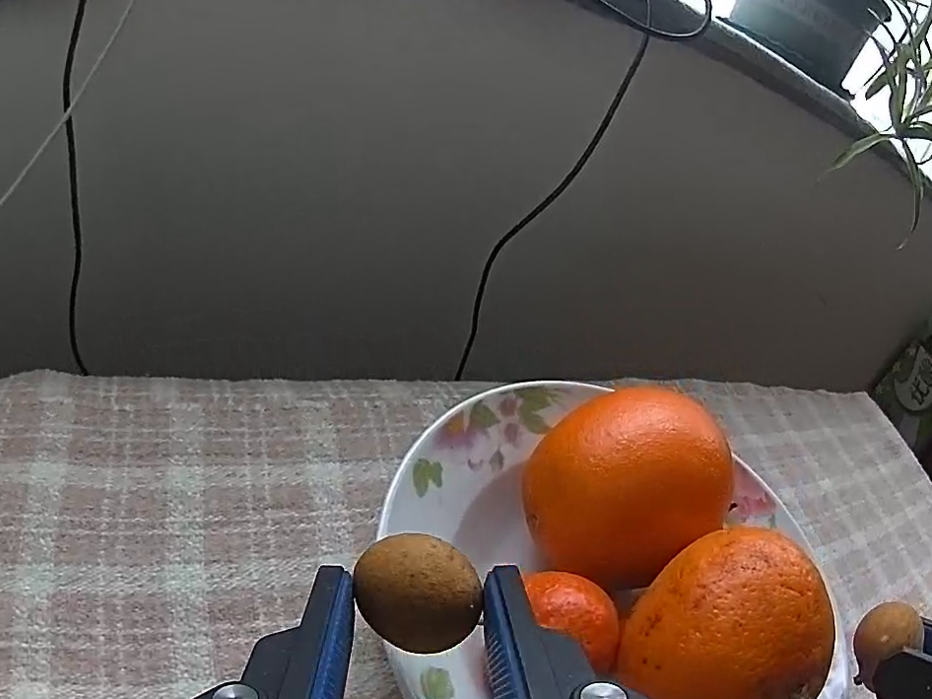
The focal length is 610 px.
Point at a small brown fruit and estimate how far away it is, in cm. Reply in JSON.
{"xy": [417, 590], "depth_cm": 11.5}
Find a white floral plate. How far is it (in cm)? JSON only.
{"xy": [455, 487], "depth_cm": 19.2}
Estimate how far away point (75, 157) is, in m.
0.242
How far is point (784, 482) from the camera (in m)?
0.290
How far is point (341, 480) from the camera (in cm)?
21.3
